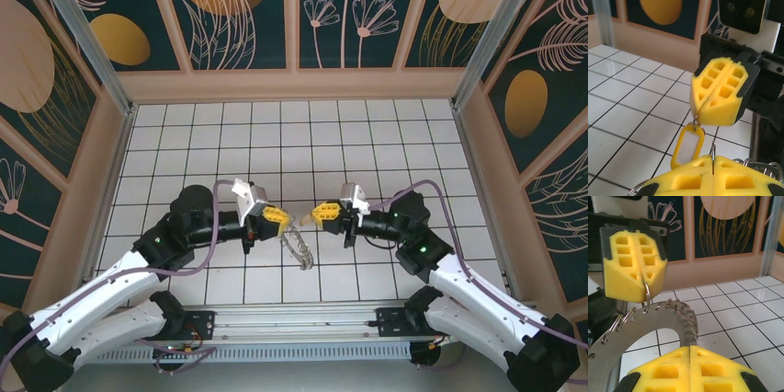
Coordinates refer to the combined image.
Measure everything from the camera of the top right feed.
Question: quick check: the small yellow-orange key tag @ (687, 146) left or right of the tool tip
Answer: Left

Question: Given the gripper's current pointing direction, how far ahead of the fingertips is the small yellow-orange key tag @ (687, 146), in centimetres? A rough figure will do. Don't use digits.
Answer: Four centimetres

